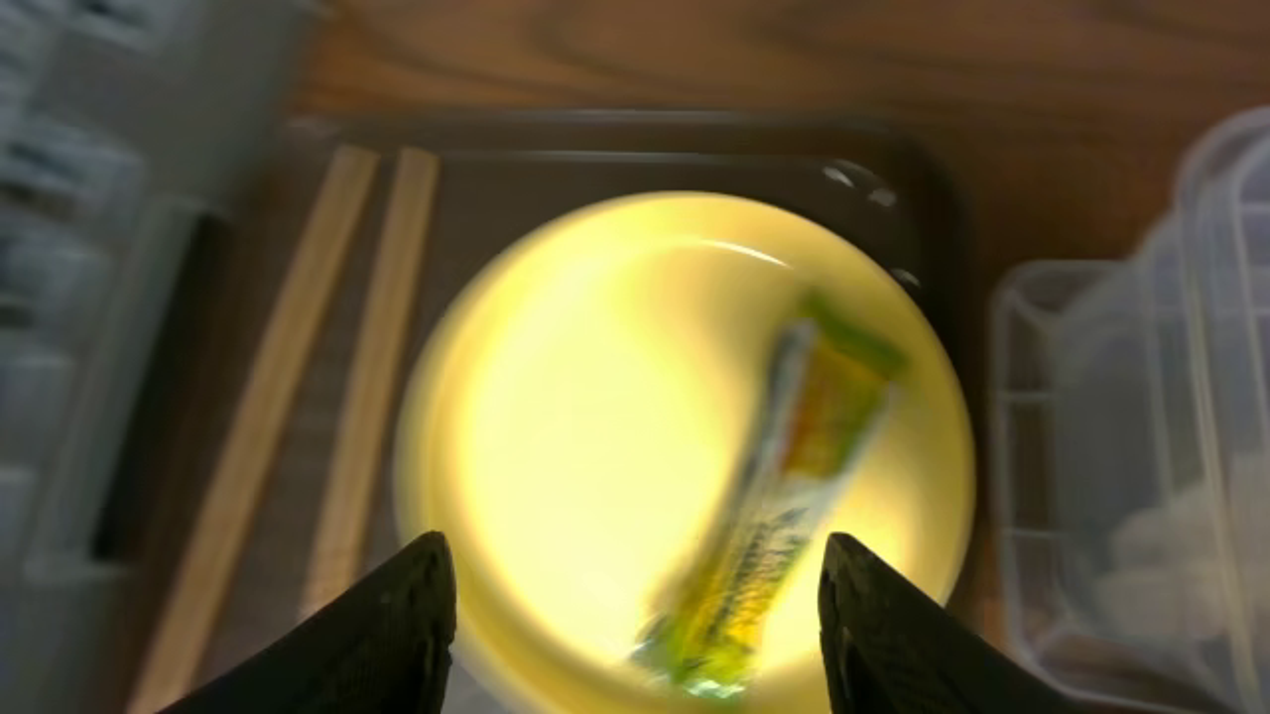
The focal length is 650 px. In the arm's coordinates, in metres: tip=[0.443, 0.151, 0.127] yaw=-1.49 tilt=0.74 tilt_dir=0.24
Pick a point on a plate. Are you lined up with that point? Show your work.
Plate: at (584, 393)
Spot straight below the gripper: (686, 571)
Gap right in the picture ≈ -0.036 m
Gap up in the picture ≈ 0.062 m
Picture right, in the arm's axes = (cos(yaw), sin(yaw)) = (cos(-1.49), sin(-1.49)) = (0.081, -0.997)
Picture up, in the arm's axes = (-sin(yaw), cos(yaw)) = (0.997, 0.081)
Move = gap right · picture right + gap up · picture up = -0.036 · (0.081, -0.997) + 0.062 · (0.997, 0.081) = (0.059, 0.041) m
Target = tip + move = (0.443, 0.151) + (0.059, 0.041) = (0.502, 0.192) m
Length of the move = √(0.059² + 0.041²) = 0.072 m
Lined up (within 0.02 m)? 0.072 ≥ 0.02, so no
